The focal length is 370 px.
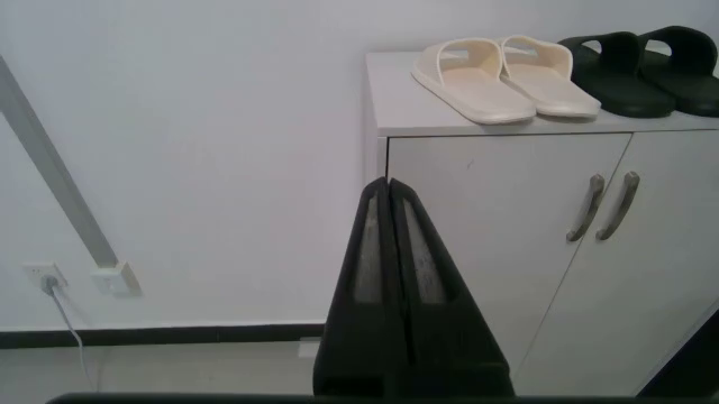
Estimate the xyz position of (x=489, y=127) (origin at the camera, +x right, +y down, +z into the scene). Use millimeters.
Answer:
(114, -68, 313)

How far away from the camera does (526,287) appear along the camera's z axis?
0.45 metres

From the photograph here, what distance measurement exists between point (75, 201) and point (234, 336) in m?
0.44

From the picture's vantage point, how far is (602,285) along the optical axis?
1.486 ft

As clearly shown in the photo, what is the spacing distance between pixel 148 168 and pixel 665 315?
814mm

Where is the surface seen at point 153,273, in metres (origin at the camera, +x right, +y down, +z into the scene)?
(-0.416, 0.137, 0.744)

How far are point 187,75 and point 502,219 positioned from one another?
18.55 inches

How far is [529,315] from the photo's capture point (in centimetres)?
48.3

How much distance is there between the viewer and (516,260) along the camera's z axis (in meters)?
0.42

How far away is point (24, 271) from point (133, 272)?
0.695ft

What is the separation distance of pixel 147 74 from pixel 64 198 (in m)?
0.28

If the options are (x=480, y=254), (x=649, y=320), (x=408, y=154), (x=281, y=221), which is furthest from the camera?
(x=281, y=221)

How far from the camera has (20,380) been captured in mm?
808

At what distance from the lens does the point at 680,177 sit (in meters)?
0.36

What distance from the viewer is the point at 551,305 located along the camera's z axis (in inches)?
18.62

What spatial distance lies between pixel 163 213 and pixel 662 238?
2.437ft

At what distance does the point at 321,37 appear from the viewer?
51.0 cm

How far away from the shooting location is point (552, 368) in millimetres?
574

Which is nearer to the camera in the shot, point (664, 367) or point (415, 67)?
point (415, 67)

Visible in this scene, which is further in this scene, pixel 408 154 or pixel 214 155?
pixel 214 155

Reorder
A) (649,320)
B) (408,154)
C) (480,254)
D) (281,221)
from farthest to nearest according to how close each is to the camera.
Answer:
(281,221), (649,320), (480,254), (408,154)

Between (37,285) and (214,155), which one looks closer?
(214,155)

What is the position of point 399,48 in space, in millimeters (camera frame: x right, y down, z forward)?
(62, -227, 523)
